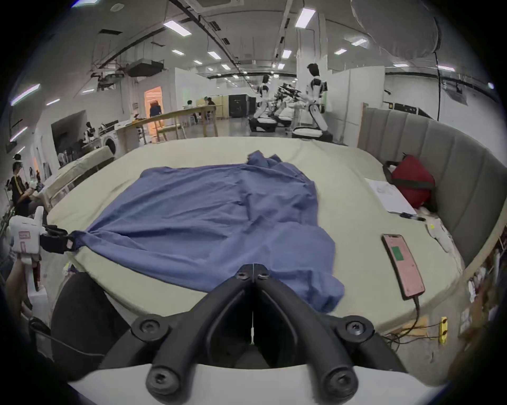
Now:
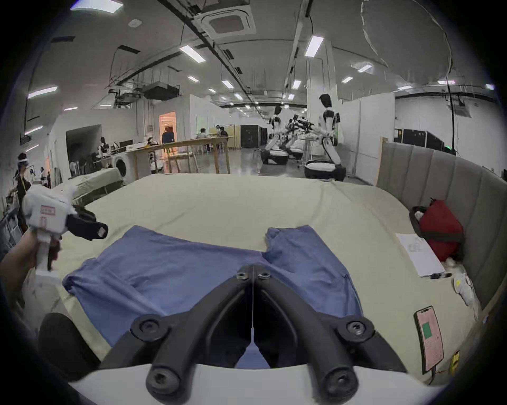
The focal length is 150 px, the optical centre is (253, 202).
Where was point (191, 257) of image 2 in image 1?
[184, 190]
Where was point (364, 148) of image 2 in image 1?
[352, 117]
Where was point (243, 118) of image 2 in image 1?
[231, 88]
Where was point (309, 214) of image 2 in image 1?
[285, 160]
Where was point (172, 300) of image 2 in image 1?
[168, 217]
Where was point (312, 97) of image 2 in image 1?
[302, 66]
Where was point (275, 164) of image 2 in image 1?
[264, 131]
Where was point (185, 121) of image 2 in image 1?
[171, 95]
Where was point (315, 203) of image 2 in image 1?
[292, 154]
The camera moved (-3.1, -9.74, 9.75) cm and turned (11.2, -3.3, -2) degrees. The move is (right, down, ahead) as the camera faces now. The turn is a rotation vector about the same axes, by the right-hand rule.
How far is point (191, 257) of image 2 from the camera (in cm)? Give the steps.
Match in image 1: (184, 190)
Lens distortion: too large to triangulate
Depth by eye ~ 33.4 cm
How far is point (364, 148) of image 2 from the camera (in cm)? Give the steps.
Match in image 1: (352, 117)
Lens distortion: too large to triangulate
Depth by eye ~ 237.4 cm
